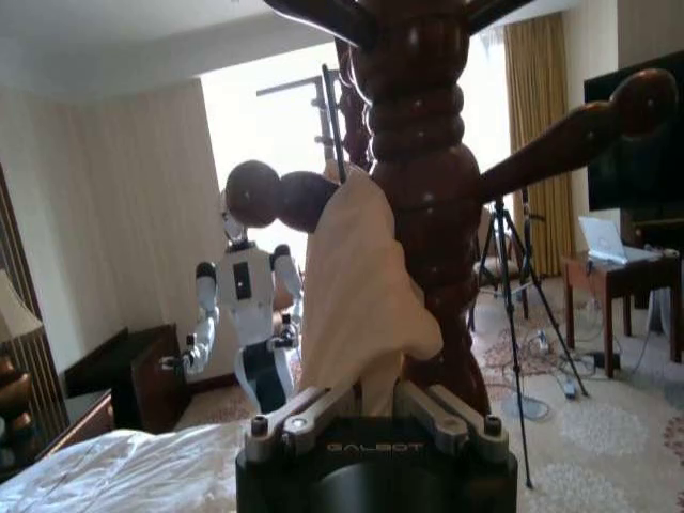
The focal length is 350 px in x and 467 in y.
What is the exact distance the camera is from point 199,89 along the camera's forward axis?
3.251 metres

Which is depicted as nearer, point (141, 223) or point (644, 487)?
point (644, 487)

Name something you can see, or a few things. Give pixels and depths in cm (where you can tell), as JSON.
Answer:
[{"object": "fabric", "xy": [363, 289]}, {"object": "dark turned wooden stand", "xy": [417, 181], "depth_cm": 25.9}]

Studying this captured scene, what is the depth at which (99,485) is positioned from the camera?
1.394 meters

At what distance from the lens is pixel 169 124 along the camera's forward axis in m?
3.276

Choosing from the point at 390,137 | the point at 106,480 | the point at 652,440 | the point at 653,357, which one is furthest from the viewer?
the point at 653,357

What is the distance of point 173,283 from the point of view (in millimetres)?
3421

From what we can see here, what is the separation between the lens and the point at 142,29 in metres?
2.716

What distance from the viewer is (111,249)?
330.4 centimetres

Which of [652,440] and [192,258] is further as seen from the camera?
[192,258]

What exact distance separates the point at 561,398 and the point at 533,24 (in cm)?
342.0

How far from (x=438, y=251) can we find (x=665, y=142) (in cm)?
367.9

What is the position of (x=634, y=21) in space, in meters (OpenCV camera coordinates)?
(2.783, -1.761, 3.382)

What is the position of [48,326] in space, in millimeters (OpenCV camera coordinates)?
(-2249, 358, 2570)

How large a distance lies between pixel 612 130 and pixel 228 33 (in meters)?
3.413

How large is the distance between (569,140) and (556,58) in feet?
16.188

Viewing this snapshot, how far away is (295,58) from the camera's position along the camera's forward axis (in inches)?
129.35

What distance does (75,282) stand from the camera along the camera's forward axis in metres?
2.880
